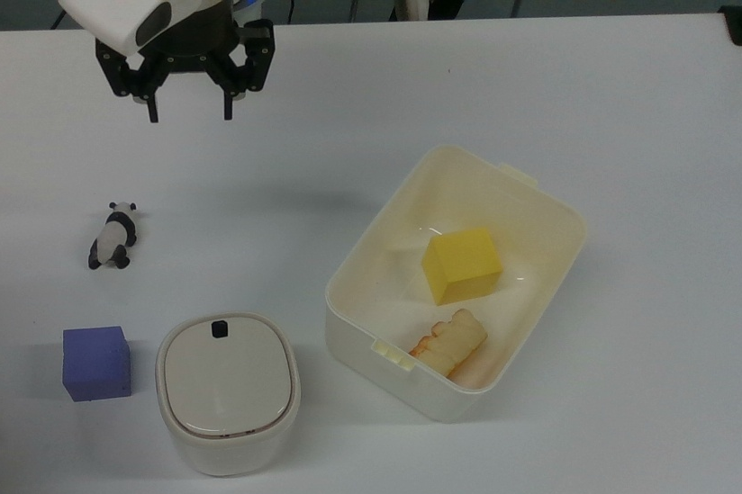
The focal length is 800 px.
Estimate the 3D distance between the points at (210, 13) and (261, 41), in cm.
7.7
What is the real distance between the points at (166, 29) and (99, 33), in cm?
6.7
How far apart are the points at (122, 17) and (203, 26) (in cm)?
8.1
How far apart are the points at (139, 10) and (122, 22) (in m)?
0.013
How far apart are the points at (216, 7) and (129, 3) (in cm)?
7.9
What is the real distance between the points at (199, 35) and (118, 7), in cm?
8.4
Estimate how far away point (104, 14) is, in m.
0.504
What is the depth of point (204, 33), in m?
0.576
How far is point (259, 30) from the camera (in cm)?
62.9
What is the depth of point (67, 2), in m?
0.512
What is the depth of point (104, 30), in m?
0.506
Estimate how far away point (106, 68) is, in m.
0.639
